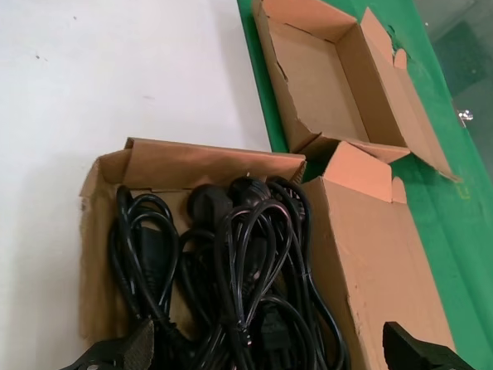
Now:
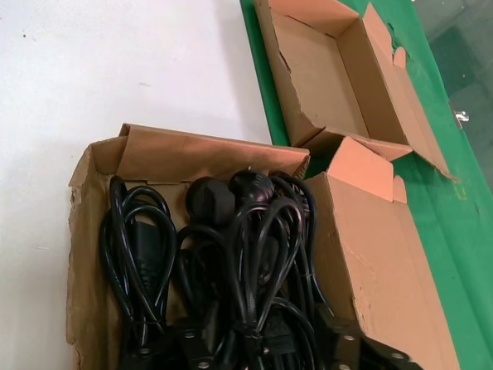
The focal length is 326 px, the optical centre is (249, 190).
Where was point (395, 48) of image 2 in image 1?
[396, 50]
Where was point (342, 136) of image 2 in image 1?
[338, 141]
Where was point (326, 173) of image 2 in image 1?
[322, 177]
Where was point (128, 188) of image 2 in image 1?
[134, 196]
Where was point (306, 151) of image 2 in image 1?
[303, 157]
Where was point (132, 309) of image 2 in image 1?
[139, 307]
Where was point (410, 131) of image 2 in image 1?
[409, 133]
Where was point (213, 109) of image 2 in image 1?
[213, 118]
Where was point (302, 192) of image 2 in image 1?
[297, 196]
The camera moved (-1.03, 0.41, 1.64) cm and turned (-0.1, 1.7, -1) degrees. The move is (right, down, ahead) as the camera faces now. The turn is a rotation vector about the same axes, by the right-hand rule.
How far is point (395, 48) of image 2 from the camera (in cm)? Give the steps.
Same point in image 1: (396, 50)
Lens distortion: small
Without the rotation = (396, 50) rotated by (0.1, -1.7, 1) degrees = (387, 54)
Disparity in x = 387 − 395 = -8 px, too small to triangulate
Depth ≈ 69.1 cm
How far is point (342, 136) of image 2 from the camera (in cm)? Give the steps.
Same point in image 1: (338, 141)
Lens distortion: small
Without the rotation = (338, 141) rotated by (0.1, -1.7, 1) degrees = (329, 142)
Disparity in x = 329 − 342 = -13 px
Pixels from centre = 329 − 249 = 80 px
Depth = (focal length × move right − pixels from centre × move ahead) / disparity = (326 × (-1.03) − 80 × 1.64) / (-13) = (-335.78 − 131.2) / (-13) = -466.98 / (-13) = 35.9 cm
